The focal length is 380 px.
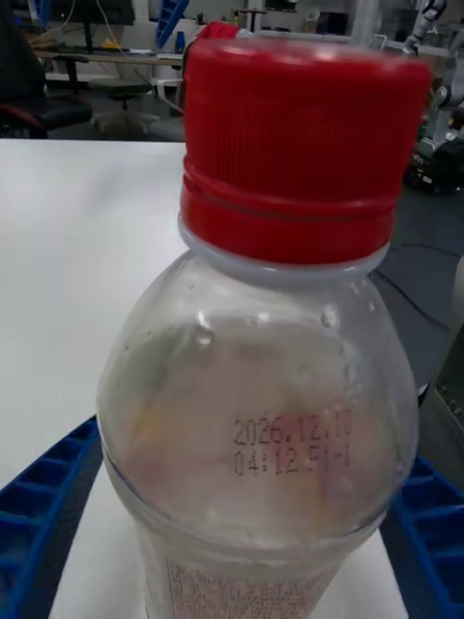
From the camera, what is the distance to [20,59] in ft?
7.648

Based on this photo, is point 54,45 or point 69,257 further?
point 54,45

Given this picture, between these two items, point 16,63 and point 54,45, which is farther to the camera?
point 54,45

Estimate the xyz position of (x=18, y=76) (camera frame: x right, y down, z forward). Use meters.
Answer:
(-1.315, -1.457, 2.338)

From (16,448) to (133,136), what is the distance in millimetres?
3699

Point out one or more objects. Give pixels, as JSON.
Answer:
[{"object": "bottle", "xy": [251, 406]}]

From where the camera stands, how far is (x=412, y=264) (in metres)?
2.129

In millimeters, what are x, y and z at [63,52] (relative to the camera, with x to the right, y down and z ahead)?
(-1219, -1886, 2743)

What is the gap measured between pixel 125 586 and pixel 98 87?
3831mm

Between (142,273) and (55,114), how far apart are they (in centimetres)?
252.3

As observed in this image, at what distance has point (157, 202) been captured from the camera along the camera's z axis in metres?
0.516

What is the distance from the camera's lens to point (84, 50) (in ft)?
9.519

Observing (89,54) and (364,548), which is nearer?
(364,548)

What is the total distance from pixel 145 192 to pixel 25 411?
375mm

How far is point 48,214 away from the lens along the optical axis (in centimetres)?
47.0

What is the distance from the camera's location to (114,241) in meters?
0.425

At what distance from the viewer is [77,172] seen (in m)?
0.592

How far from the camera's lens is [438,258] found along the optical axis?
2189 millimetres
